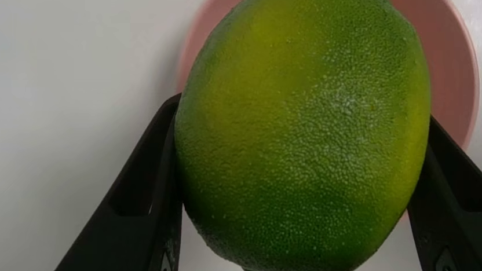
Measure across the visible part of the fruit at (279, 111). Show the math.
Actual size ≈ 6.4 cm
Edge pixels: (188, 77), (421, 165)
Size in pixels = √((421 - 188)² + (165 - 77)²) = 249 px
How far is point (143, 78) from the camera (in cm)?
26.7
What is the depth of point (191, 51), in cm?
19.4
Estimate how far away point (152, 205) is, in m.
0.08
